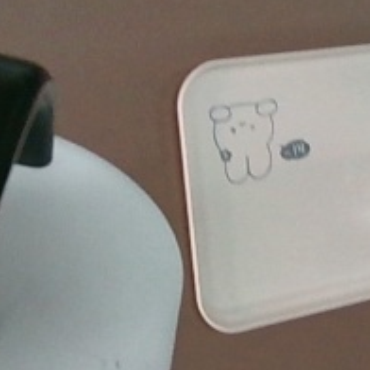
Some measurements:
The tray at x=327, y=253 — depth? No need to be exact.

63cm.

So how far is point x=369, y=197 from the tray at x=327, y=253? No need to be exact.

6cm.

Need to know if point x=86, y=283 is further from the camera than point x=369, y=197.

Nope.

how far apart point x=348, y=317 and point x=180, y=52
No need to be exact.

28cm.

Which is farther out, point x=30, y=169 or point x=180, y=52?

Point x=180, y=52.

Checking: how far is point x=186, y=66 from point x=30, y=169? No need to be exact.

42cm.

